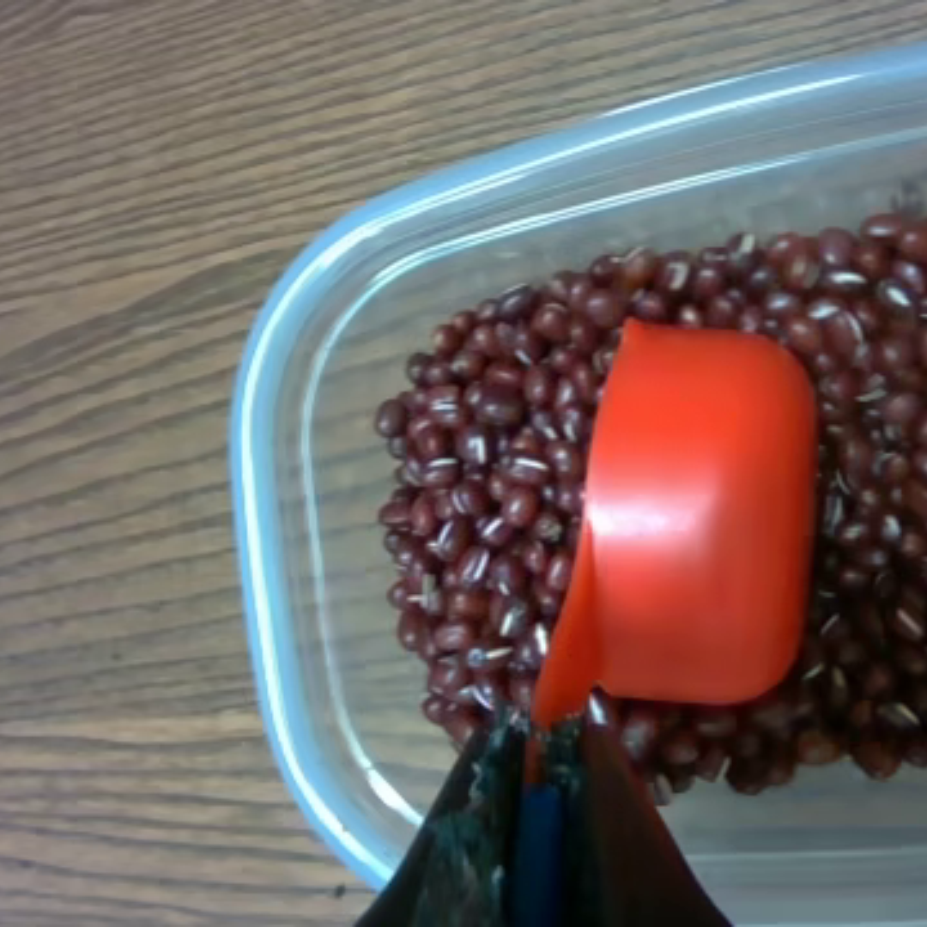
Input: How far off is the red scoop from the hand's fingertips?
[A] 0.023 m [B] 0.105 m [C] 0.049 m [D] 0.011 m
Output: C
